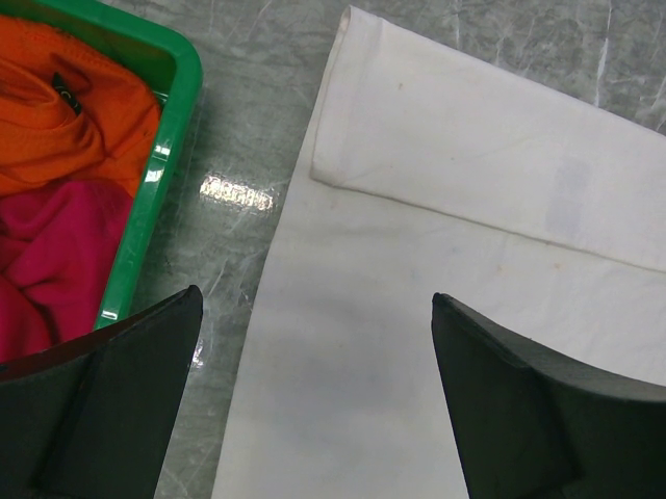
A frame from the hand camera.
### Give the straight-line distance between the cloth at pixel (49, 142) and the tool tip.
I estimate 17.0 centimeters.

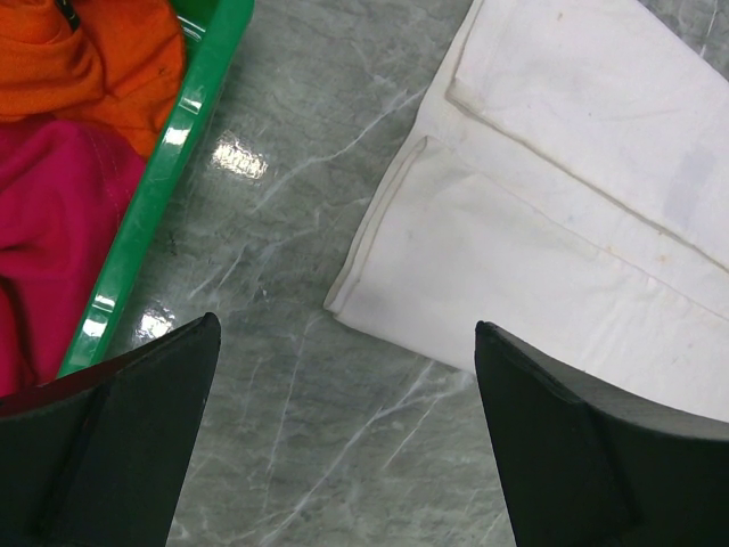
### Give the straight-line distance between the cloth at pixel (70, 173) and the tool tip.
I estimate 12.7 centimeters.

